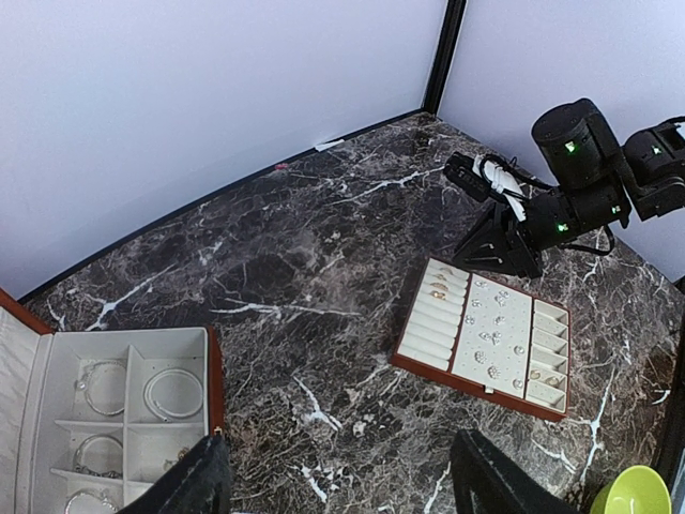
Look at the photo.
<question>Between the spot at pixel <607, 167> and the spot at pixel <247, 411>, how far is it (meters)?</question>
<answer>0.406 meters</answer>
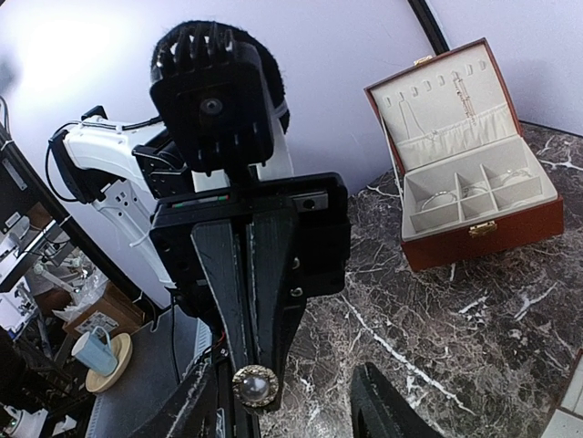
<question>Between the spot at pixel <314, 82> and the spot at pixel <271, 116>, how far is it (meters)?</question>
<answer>0.608 meters</answer>
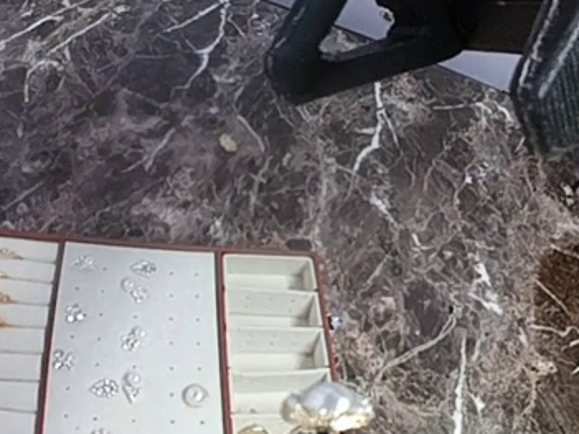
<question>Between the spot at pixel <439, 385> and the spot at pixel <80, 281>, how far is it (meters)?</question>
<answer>0.218 meters</answer>
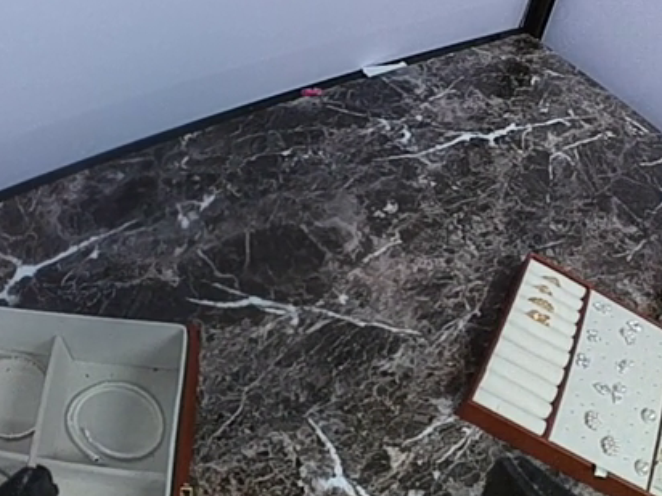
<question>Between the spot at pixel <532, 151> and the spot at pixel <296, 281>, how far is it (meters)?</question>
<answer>0.319 meters</answer>
